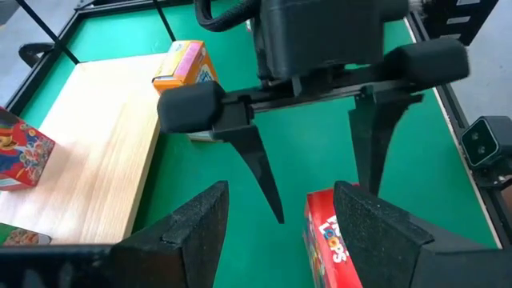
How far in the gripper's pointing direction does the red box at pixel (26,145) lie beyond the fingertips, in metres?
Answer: Roughly 0.210 metres ahead of the tips.
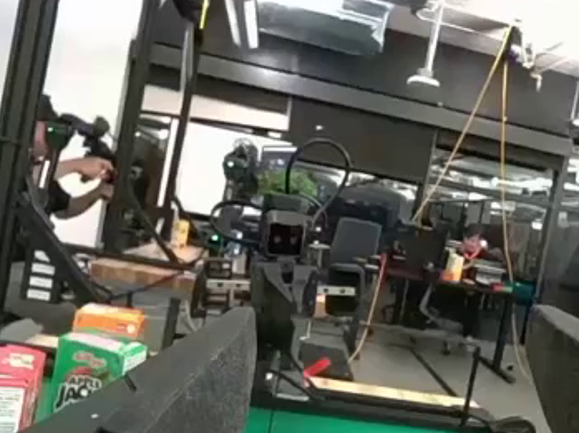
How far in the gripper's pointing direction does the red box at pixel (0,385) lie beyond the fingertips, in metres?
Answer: Roughly 0.228 metres ahead of the tips.
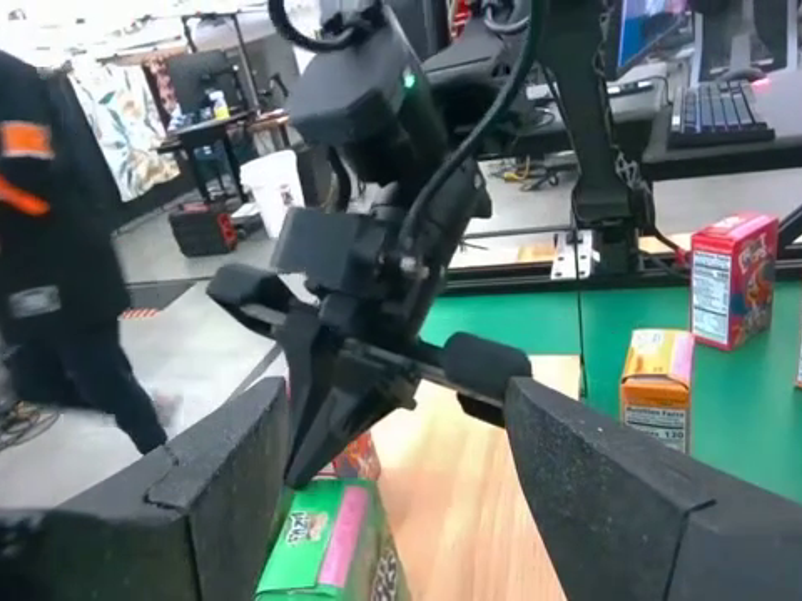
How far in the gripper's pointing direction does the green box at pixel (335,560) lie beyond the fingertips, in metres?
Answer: Roughly 0.087 metres ahead of the tips.
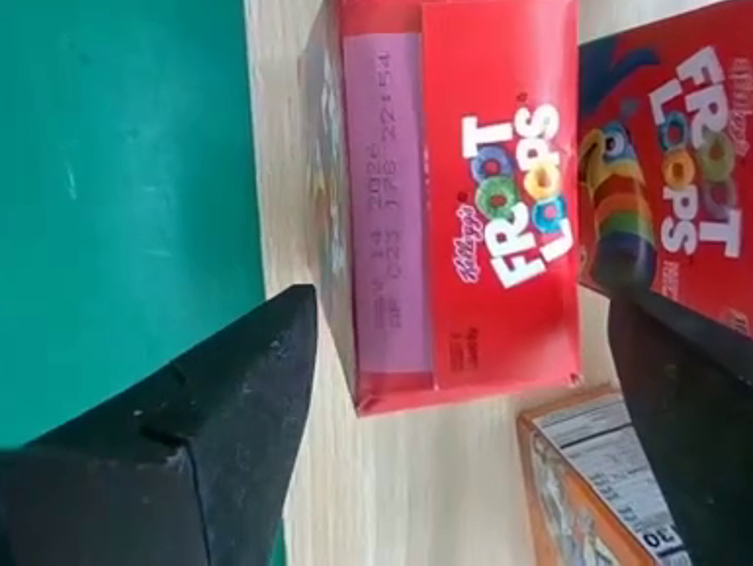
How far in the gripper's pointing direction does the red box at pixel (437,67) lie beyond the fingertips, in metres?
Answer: Roughly 0.006 metres ahead of the tips.
